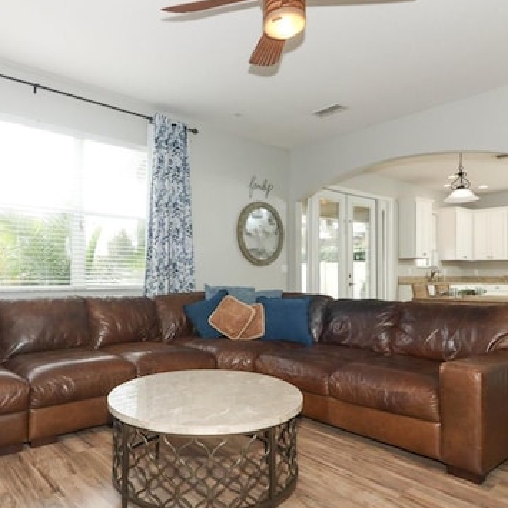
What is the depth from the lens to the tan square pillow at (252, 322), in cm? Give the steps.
Edge pixels: (261, 303), (249, 340)
Actual size across the line of sight ≈ 35.9 cm
Apparent size = √((261 − 249)² + (340 − 303)²) = 39 px
Focal length ≈ 420 px
Distance from the camera = focal length × actual size ÷ apparent size = 420 × 35.9 ÷ 39 = 386.6 cm
